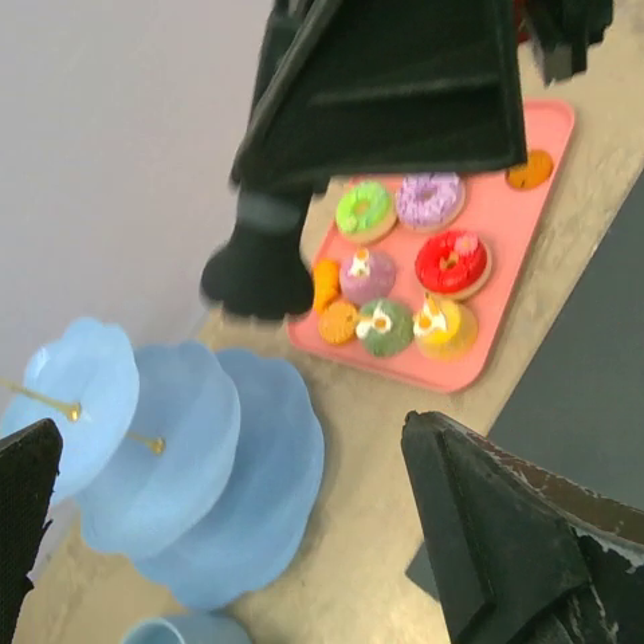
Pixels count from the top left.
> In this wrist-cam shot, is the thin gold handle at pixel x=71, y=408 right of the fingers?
No
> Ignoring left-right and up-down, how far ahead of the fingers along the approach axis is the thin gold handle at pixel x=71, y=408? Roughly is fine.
The along-axis distance from the fingertips to the thin gold handle at pixel x=71, y=408 works out to 0.18 m.
